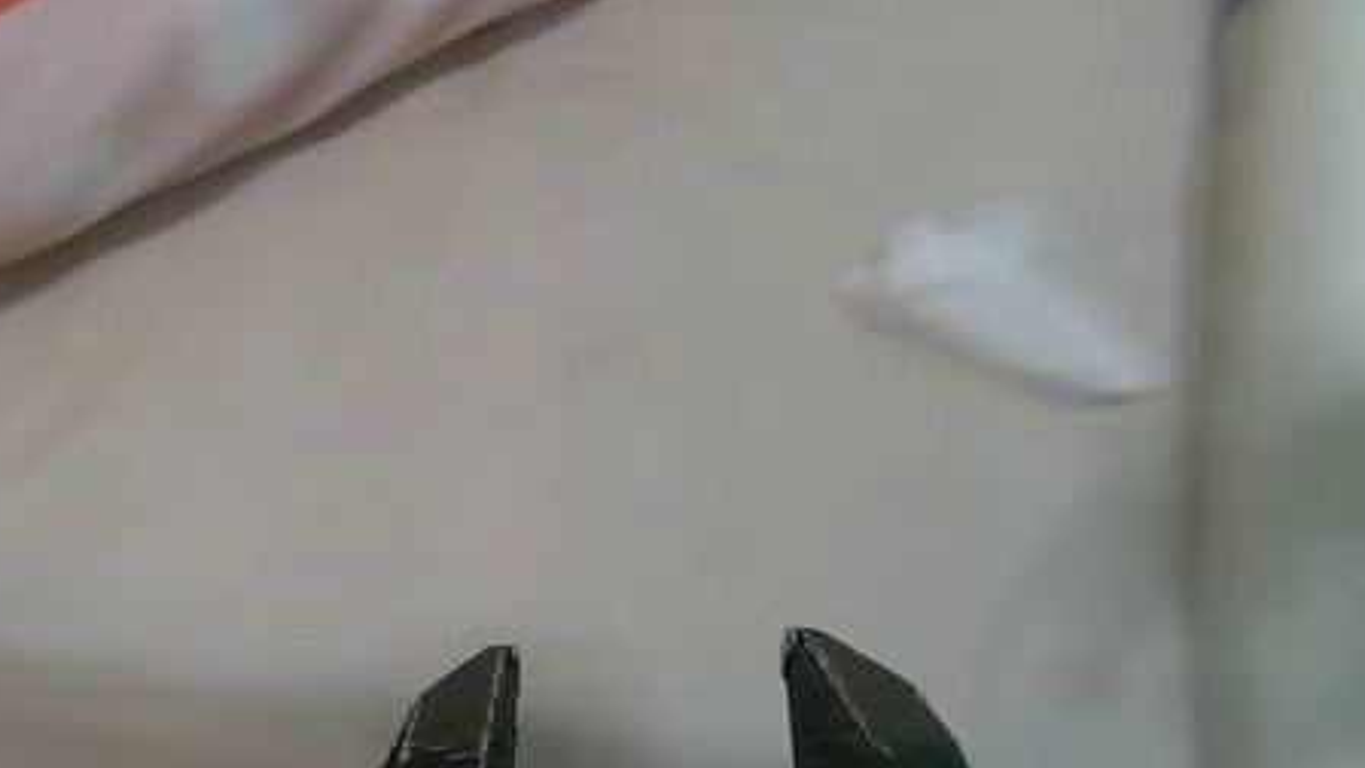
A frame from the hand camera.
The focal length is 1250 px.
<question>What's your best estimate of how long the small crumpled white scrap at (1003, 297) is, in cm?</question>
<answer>8.4 cm.</answer>
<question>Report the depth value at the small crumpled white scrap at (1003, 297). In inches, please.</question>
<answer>13.9 in.</answer>
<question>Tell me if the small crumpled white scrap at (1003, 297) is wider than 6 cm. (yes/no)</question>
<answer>No.</answer>
